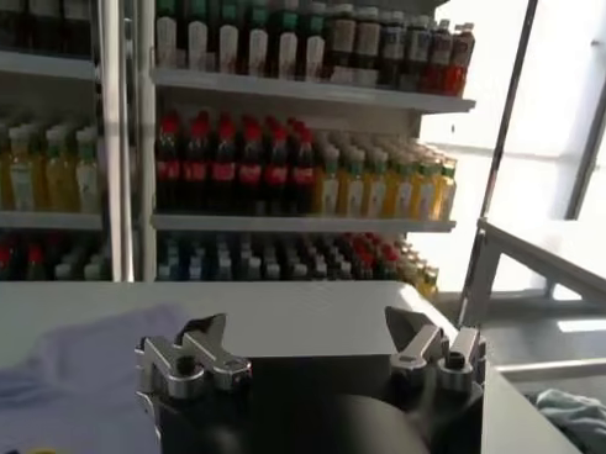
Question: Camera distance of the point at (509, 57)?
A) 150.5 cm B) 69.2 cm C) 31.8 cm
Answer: A

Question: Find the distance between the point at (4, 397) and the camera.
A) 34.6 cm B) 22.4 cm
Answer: A

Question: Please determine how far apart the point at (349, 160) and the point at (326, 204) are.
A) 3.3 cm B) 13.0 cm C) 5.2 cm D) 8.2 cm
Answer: B

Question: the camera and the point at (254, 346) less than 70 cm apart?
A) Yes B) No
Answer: A

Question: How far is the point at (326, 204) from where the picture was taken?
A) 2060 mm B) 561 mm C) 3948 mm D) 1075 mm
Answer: D

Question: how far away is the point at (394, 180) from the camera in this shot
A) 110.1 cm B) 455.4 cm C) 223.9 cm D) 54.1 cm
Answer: A

